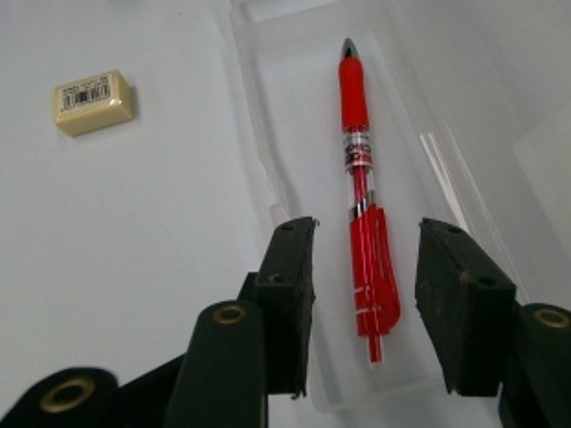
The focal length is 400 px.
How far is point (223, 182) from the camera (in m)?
0.179
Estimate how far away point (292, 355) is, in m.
0.077
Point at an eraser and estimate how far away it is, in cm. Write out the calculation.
Pixel: (92, 100)
Edges: (85, 80), (98, 128)
Span in the image = √((98 − 85)² + (128 − 80)²) = 50 px
True span ≈ 2.4 cm
Depth = focal length × true span ÷ span in the image = 400 × 2.4 ÷ 50 = 19.2 cm
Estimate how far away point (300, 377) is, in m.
0.080
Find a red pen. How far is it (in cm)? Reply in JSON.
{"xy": [377, 300], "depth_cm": 14.4}
